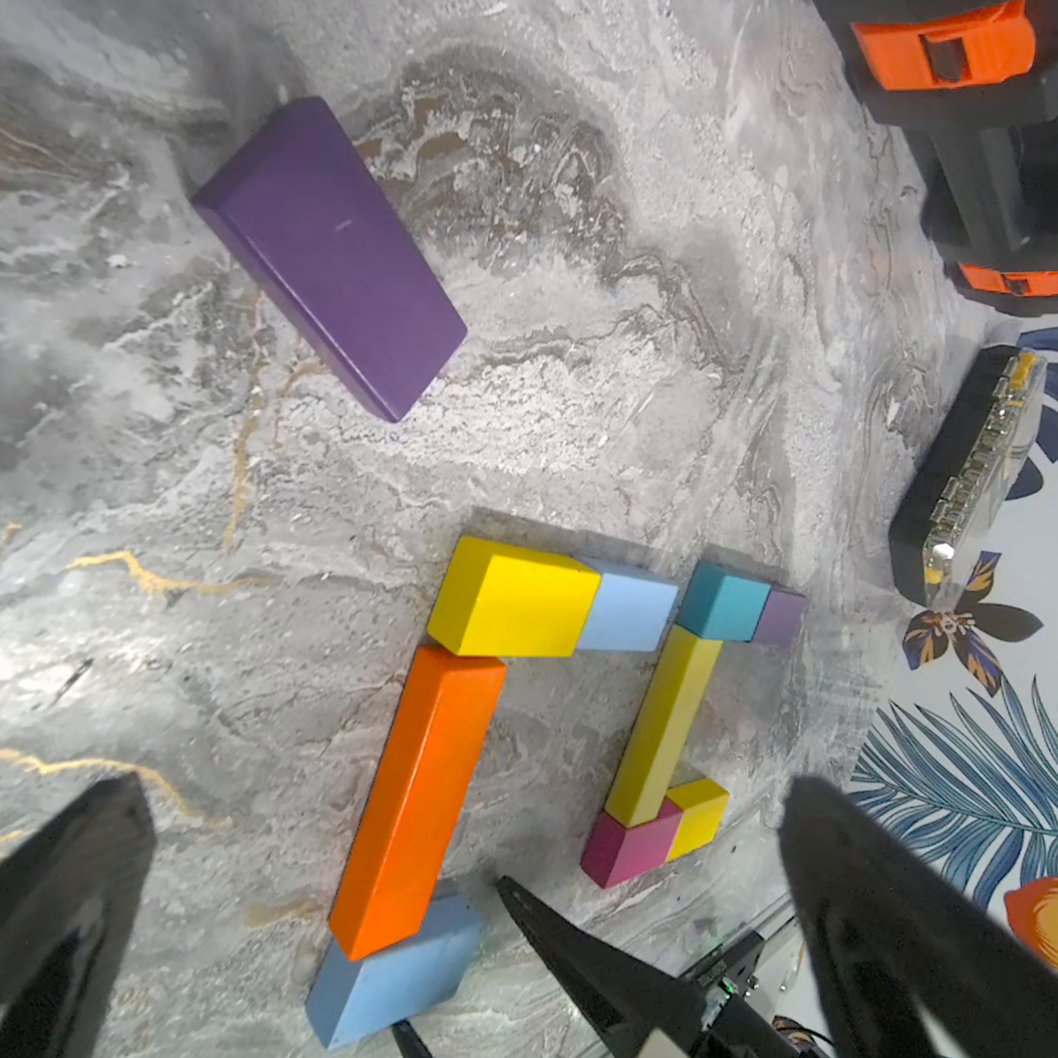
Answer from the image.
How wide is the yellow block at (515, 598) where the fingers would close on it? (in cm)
3.2 centimetres.
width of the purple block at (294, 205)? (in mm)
30 millimetres.
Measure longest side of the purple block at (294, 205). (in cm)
6.0 centimetres.
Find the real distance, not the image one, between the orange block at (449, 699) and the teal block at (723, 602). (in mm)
169 millimetres.
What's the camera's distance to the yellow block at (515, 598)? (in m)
0.203 metres.
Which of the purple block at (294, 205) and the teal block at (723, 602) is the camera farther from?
The teal block.
